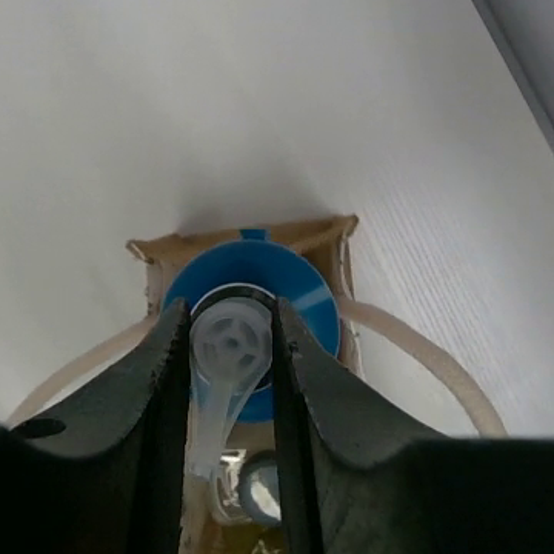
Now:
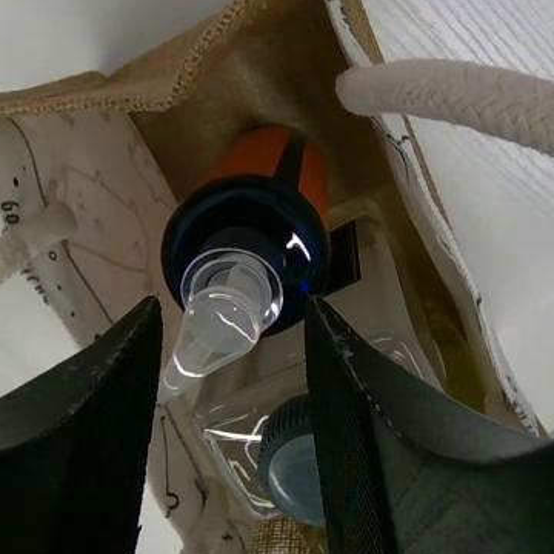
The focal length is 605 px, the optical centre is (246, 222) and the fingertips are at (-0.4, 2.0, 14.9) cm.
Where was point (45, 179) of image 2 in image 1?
[161, 295]
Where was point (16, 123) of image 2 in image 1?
[159, 262]
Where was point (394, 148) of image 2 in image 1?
[352, 336]
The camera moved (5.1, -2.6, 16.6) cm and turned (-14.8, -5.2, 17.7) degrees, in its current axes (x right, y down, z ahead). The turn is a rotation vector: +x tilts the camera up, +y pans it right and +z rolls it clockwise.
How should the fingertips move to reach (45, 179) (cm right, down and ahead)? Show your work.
Match in image 1: (161, 295)
Lens distortion: small
Without the rotation = (161, 295) rotated by (14.8, 5.2, -17.7) degrees = (218, 154)
Shift in x = 218 − 45 = 173 px
Pixels from centre = 218 − 246 = -28 px
Depth = (focal length × move right − pixels from centre × move ahead) / shift = (605 × 5.1 − (-28) × 16.6) / 173 = (3085.5 − (-464.8)) / 173 = 3550.3 / 173 = 20.5 cm
Right of the camera = (x − centre x) × depth / focal length = (45 − 246) × 20.5 / 605 = -6.8 cm
Down from the camera = (y − centre y) × depth / focal length = (179 − 222) × 20.5 / 605 = -1.5 cm
From the fingertips = (right, down, depth) − fingertips = (-6.8, -1.5, 20.5) − (-0.4, 2.0, 14.9) = (-6.4, -3.5, 5.6) cm
Would the fingertips close on that exact spot? no
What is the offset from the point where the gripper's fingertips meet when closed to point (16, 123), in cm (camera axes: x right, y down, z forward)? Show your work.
Match in image 1: (159, 262)
Lens distortion: small
Without the rotation = (159, 262) rotated by (14.8, 5.2, -17.7) degrees = (205, 123)
Shift in x = 205 − 16 = 189 px
Pixels from centre = 205 − 246 = -41 px
Depth = (focal length × move right − pixels from centre × move ahead) / shift = (605 × 5.1 − (-41) × 16.6) / 189 = (3085.5 − (-680.6)) / 189 = 3766.1 / 189 = 19.9 cm
Right of the camera = (x − centre x) × depth / focal length = (16 − 246) × 19.9 / 605 = -7.6 cm
Down from the camera = (y − centre y) × depth / focal length = (123 − 222) × 19.9 / 605 = -3.3 cm
From the fingertips = (right, down, depth) − fingertips = (-7.6, -3.3, 19.9) − (-0.4, 2.0, 14.9) = (-7.2, -5.3, 5.0) cm
Would the fingertips close on that exact spot? no
